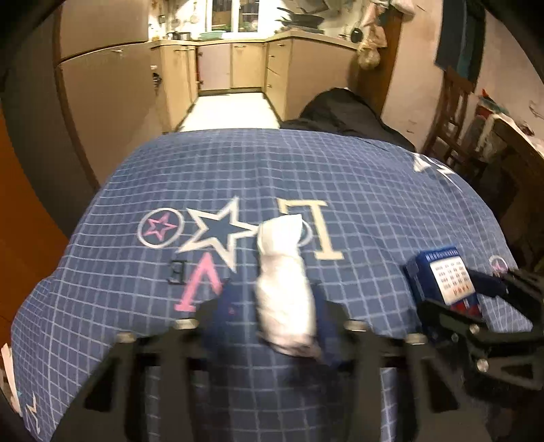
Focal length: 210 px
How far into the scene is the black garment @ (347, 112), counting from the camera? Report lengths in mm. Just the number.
902

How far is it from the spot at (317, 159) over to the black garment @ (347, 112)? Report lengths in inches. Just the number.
37.7

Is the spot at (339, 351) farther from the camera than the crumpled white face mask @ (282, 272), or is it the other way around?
crumpled white face mask @ (282, 272)

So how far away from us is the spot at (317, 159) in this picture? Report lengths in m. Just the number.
0.195

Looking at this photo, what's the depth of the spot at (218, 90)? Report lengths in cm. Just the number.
218.3

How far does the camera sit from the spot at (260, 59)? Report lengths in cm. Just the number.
191.0

